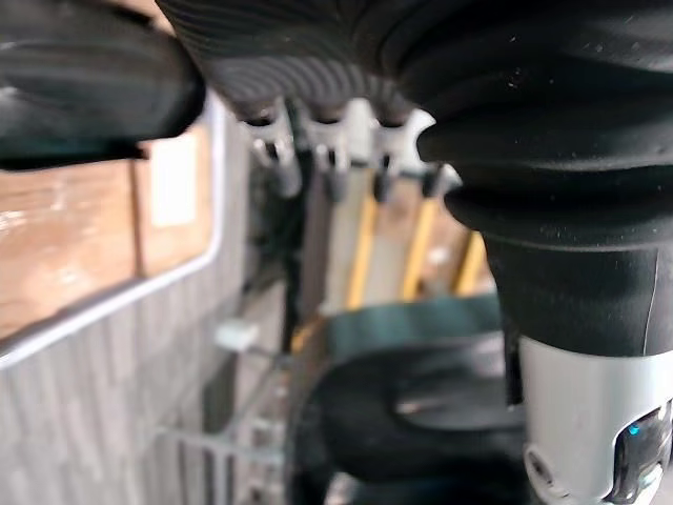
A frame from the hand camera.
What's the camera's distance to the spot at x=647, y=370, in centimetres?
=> 6.8 cm or so.
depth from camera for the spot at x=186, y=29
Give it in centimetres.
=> Its depth is about 8.3 cm.
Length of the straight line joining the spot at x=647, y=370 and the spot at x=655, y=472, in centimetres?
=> Best guess: 3.3 cm.
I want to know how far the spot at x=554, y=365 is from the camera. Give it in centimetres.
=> The depth is 7.7 cm.
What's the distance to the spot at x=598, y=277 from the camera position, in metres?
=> The depth is 0.064 m.
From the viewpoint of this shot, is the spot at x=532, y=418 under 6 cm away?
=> No
